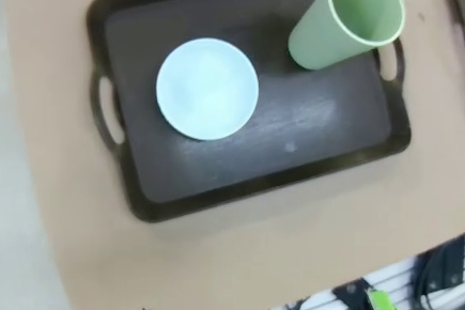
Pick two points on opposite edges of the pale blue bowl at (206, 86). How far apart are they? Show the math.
Real span ≈ 12.4 cm
Opposite edges: (156, 89), (258, 89)
Span in the image = 258 − 156 = 102 px
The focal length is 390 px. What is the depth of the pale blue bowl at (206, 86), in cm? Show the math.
Depth = focal length × real span / span in the image = 390 × 12.4 / 102 = 47.4 cm
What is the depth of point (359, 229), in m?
0.571
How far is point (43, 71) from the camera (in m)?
0.424
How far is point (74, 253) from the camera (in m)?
0.448
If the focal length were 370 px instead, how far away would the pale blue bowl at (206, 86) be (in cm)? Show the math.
Depth = focal length × real span / span in the image = 370 × 12.4 / 102 = 45.0 cm
